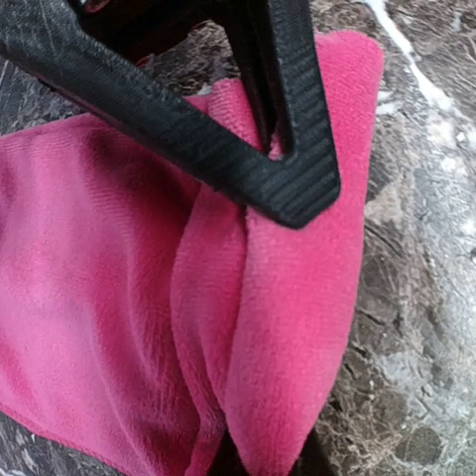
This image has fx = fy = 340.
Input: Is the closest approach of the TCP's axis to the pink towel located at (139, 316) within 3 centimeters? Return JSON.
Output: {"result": false}
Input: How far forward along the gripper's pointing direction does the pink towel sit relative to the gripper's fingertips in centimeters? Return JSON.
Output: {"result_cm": 1.9}
